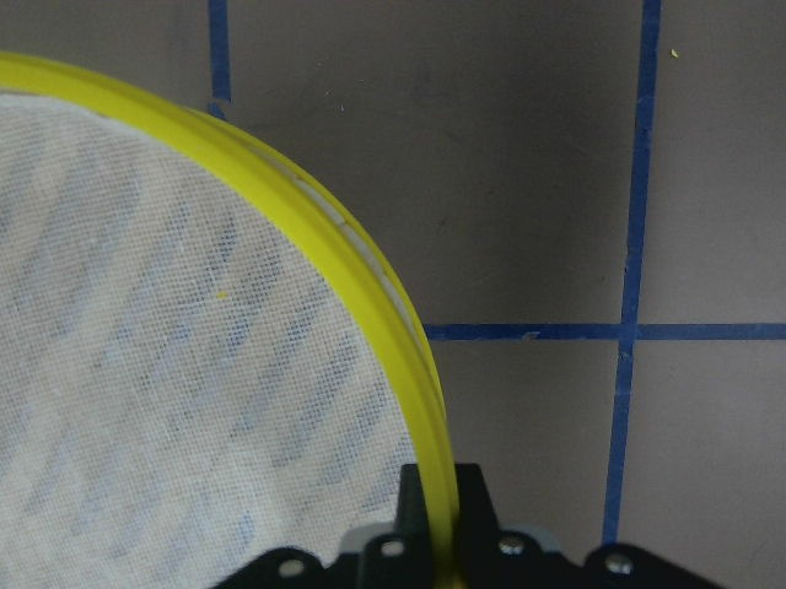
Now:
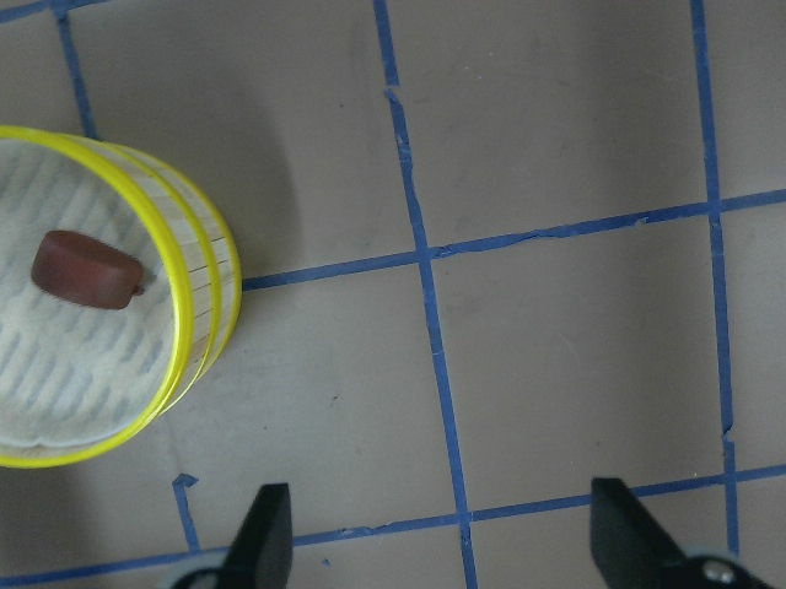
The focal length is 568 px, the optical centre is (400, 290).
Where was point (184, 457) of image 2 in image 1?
out of view
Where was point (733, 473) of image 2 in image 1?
out of view
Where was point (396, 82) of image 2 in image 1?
[225, 95]
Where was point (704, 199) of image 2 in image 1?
[616, 320]
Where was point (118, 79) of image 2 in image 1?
out of view
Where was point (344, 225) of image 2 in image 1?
hidden
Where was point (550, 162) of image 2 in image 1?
[423, 239]
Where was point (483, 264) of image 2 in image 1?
hidden
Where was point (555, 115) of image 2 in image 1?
[438, 179]
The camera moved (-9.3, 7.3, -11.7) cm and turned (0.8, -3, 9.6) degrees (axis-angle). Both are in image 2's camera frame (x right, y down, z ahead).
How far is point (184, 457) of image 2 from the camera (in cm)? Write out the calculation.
Match in image 1: out of view, so can't triangulate
Depth by eye ≈ 49.3 cm
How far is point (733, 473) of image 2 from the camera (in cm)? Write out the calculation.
Match in image 1: out of view, so can't triangulate
Depth by eye ≈ 49.3 cm
